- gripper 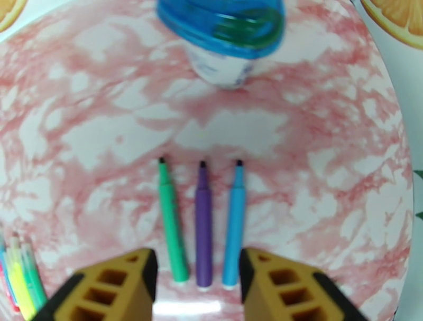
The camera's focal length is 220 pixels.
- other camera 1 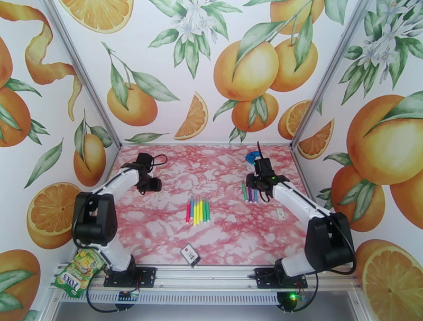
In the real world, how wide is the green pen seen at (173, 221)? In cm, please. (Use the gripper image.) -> 1.5 centimeters
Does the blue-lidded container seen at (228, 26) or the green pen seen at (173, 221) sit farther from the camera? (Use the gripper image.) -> Looks like the green pen.
